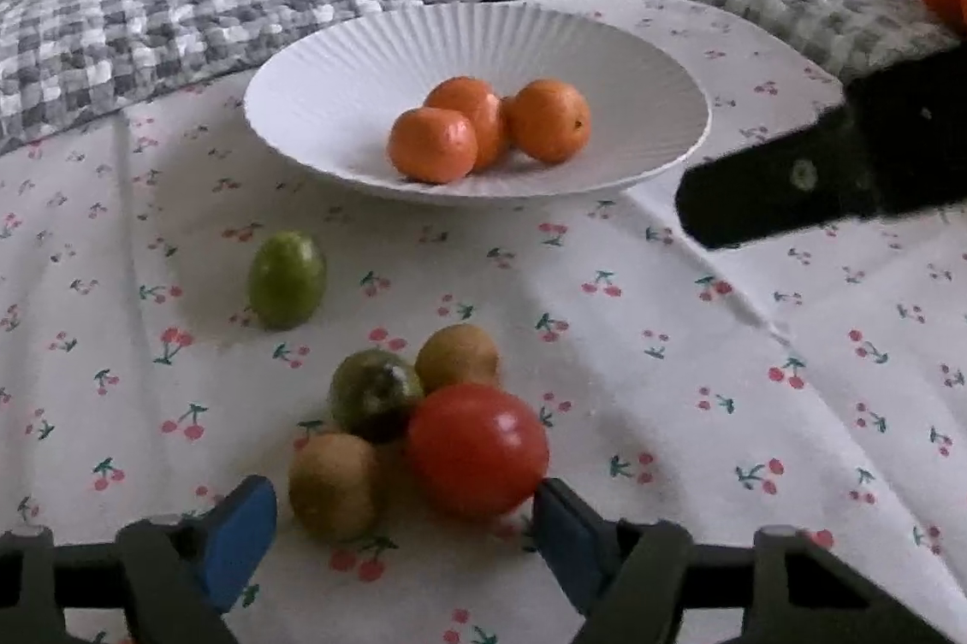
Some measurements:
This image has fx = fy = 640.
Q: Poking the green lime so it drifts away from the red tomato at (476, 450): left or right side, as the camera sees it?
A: right
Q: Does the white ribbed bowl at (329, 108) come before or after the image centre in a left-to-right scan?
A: before
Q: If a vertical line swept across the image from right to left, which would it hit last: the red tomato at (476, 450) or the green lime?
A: the green lime
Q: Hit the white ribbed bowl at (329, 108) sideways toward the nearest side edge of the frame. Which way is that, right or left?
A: left
